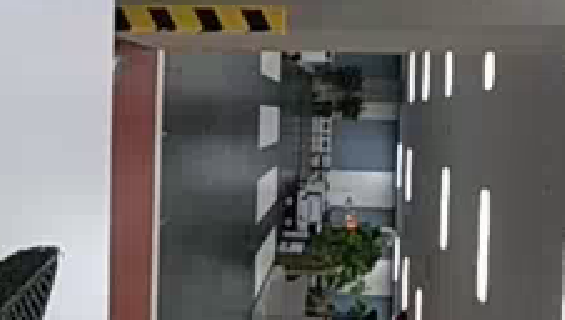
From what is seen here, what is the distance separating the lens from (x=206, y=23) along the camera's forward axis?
2.120 m

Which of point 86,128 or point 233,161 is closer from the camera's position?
point 86,128

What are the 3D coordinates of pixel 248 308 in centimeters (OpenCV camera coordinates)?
(-39.2, 170.0, 638.3)

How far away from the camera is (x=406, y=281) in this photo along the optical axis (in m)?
10.217

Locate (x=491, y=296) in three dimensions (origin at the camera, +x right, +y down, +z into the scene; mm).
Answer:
(2263, 1471, 6048)

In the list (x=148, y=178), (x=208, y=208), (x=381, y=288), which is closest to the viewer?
(x=148, y=178)

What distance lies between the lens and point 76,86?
1.502 feet

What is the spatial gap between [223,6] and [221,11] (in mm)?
22

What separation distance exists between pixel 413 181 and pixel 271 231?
3.384 metres

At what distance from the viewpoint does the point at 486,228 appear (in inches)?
245.83

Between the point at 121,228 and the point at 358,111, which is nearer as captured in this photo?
the point at 121,228

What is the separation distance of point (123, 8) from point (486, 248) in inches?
209.49

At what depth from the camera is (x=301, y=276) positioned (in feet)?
30.382

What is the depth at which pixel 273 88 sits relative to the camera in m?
7.724

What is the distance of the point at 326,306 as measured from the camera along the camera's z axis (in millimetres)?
9165

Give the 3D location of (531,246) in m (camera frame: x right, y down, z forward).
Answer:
(2.180, 0.751, 4.853)

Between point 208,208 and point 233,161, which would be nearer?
point 208,208

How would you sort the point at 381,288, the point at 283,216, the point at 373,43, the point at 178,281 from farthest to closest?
1. the point at 381,288
2. the point at 283,216
3. the point at 178,281
4. the point at 373,43

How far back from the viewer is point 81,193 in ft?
1.578

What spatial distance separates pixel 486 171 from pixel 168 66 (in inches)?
172.51

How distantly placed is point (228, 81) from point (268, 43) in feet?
7.953

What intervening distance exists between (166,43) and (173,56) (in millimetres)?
797

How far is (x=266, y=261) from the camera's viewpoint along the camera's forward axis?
7.626m
